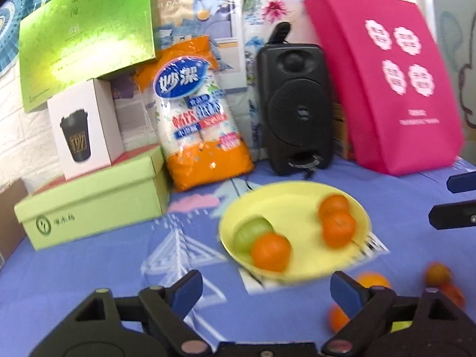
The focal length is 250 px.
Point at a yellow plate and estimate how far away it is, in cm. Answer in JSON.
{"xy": [290, 204], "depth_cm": 35.6}
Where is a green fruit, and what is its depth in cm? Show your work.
Pixel: (257, 226)
Endpoints: (234, 247), (267, 220)
Size in pixels = √((267 - 234)² + (247 - 220)²) = 43 px
True size ≈ 4.8 cm
Distance = focal length × true size / size in pixels = 250 × 4.8 / 43 = 27.9 cm
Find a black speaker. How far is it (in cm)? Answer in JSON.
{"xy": [290, 73], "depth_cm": 35.1}
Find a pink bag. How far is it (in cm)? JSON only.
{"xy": [386, 67], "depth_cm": 36.0}
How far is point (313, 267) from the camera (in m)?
0.253
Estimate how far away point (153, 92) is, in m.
0.345
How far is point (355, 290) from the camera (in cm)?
10.7
